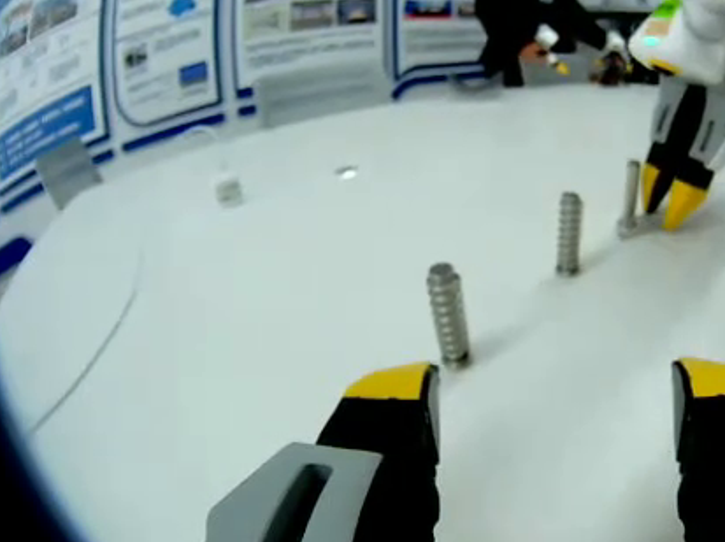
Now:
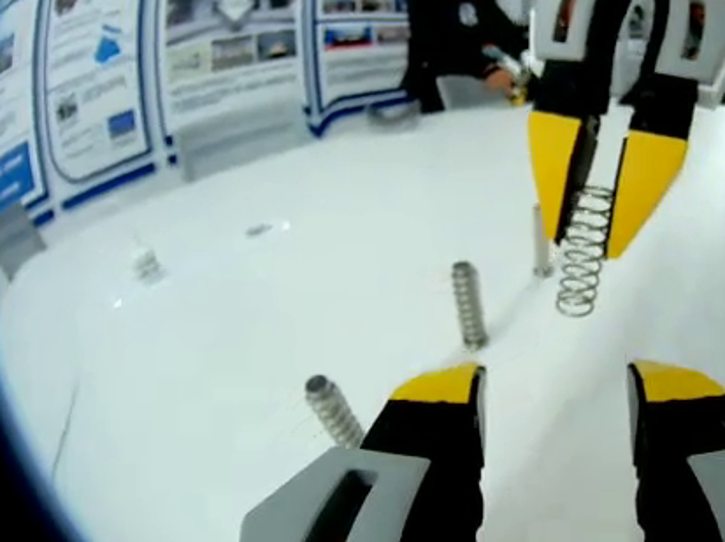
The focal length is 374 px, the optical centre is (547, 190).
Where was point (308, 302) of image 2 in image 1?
[402, 230]
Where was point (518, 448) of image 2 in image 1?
[602, 359]
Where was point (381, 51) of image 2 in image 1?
[461, 25]
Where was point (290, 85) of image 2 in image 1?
[369, 49]
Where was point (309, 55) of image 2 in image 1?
[389, 23]
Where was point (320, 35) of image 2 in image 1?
[401, 5]
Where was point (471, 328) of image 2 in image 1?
[565, 257]
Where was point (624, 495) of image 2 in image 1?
hidden
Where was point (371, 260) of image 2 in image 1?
[464, 201]
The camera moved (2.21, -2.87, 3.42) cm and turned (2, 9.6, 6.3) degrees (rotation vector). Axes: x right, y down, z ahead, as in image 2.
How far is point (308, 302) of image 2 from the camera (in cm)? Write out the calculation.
In image 1: (402, 230)
Lens distortion: too large to triangulate
Depth by eye ~ 24.4 cm
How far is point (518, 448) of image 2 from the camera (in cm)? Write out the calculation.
In image 1: (602, 359)
Lens distortion: too large to triangulate
Depth by eye ~ 14.4 cm
